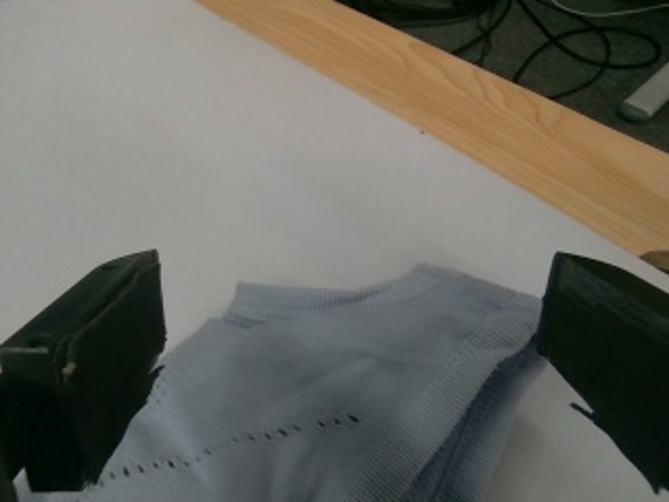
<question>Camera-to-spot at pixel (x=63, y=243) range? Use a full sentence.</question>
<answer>The distance between the lens and the spot at pixel (x=63, y=243) is 9.5 inches.</answer>
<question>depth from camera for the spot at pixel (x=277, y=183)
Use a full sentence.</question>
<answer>Looking through the camera, the spot at pixel (x=277, y=183) is about 10.2 inches away.</answer>
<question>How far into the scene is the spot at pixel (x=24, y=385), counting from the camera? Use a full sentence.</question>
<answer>The camera is separated from the spot at pixel (x=24, y=385) by 2.3 inches.</answer>
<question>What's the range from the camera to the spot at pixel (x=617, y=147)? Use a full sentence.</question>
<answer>In camera coordinates, the spot at pixel (x=617, y=147) has a depth of 11.5 inches.</answer>
